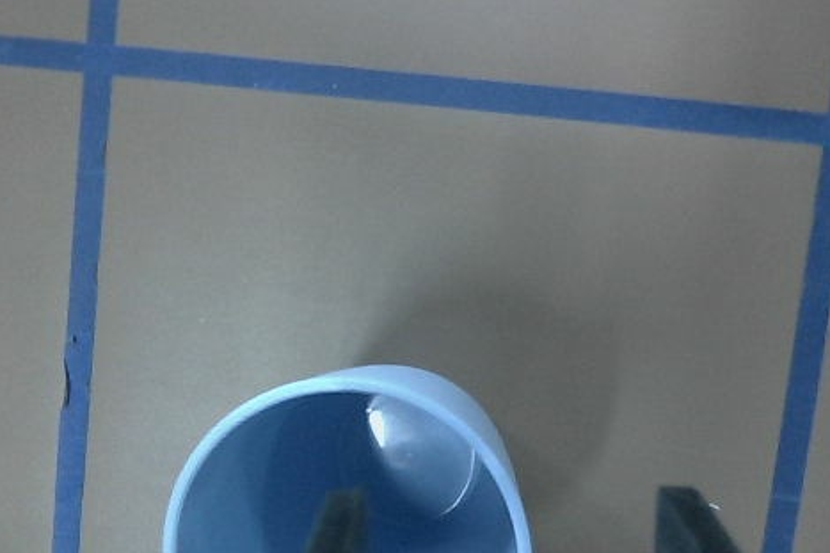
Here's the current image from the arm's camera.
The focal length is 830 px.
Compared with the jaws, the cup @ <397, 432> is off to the left.
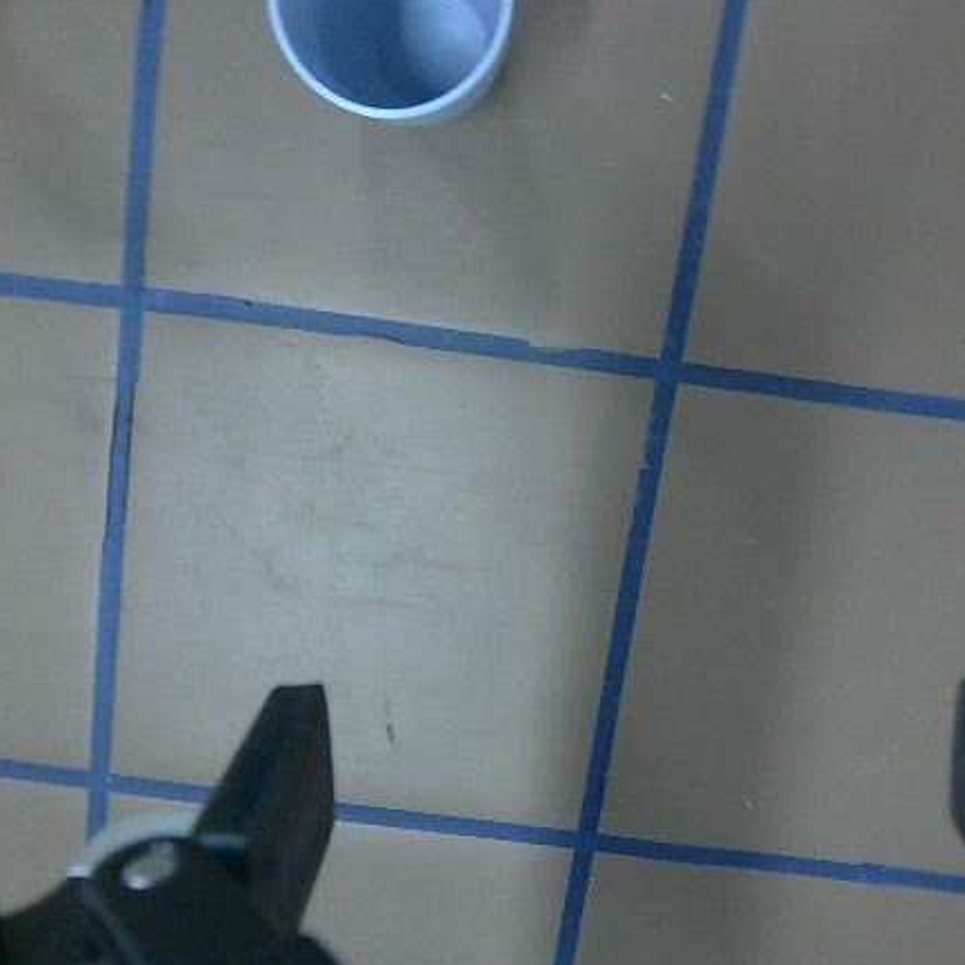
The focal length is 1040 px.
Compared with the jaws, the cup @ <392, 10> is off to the left.
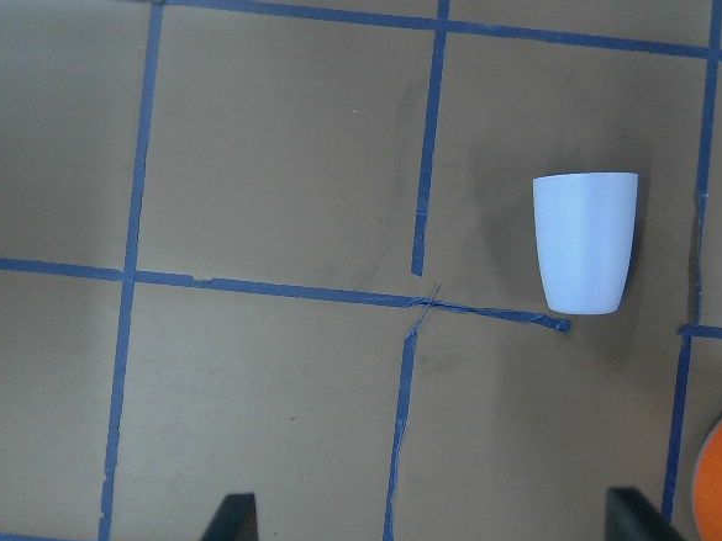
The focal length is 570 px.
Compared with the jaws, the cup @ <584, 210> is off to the right.
